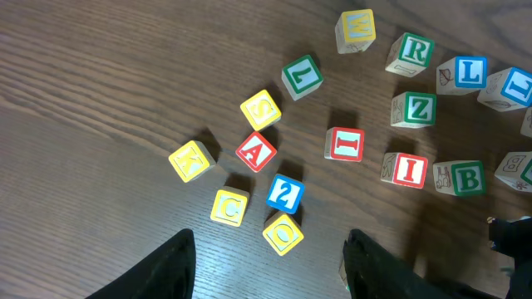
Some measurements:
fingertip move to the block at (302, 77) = Right by 3 centimetres, up by 2 centimetres, forward by 19 centimetres
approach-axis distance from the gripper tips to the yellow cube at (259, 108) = 18 centimetres
